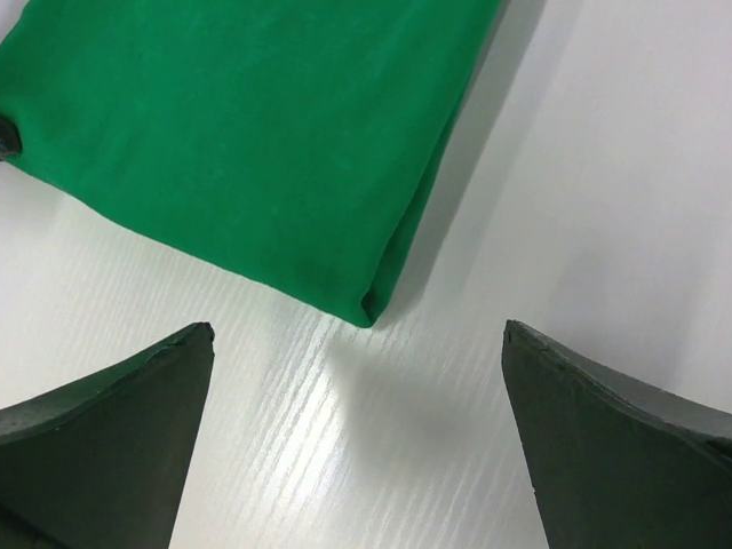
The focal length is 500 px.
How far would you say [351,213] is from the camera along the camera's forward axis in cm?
19.0

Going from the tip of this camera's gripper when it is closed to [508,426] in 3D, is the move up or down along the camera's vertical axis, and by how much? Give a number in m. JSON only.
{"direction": "down", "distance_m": 0.034}

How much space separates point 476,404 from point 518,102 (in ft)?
0.37

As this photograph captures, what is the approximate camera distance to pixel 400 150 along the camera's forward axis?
0.19 meters

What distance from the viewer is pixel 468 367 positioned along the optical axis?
17.5 cm

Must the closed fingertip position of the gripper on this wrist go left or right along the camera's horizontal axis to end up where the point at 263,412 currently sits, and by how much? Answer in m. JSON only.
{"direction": "left", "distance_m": 0.038}

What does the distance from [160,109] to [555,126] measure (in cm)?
16.9

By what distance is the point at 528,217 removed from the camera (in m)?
0.18

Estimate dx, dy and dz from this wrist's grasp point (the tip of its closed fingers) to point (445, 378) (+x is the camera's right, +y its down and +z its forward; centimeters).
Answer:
(3.1, 1.9, 2.8)

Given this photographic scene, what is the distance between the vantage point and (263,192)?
0.659 ft

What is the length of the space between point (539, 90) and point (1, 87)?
0.839 feet

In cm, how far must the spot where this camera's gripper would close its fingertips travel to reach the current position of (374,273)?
4.1

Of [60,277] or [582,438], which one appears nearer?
[582,438]

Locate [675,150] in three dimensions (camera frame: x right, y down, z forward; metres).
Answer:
(0.104, -0.042, 0.166)

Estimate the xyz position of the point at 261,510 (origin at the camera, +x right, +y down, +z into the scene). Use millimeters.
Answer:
(-41, 92, 191)

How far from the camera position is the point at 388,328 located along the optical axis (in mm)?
187

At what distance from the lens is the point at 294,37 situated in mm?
206

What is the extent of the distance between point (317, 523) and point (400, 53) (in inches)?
7.15

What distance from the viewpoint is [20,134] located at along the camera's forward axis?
238 millimetres

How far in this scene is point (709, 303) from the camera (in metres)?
0.15

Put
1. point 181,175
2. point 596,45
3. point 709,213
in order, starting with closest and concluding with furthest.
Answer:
point 709,213 → point 596,45 → point 181,175

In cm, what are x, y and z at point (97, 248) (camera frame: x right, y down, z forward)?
(-13.2, -1.3, 24.0)

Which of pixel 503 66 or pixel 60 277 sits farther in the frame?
pixel 60 277

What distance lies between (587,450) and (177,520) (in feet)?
0.57

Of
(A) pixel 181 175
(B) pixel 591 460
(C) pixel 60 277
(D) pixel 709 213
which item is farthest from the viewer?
(C) pixel 60 277
